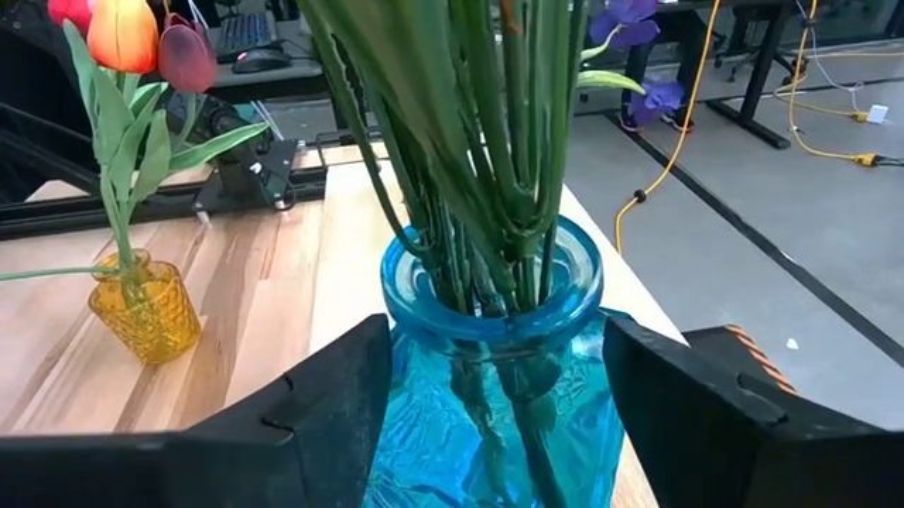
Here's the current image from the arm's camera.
Question: Please estimate the fingertips' distance from the blue vase.
a) 24 mm
b) 12 mm
c) 6 mm
Answer: a) 24 mm

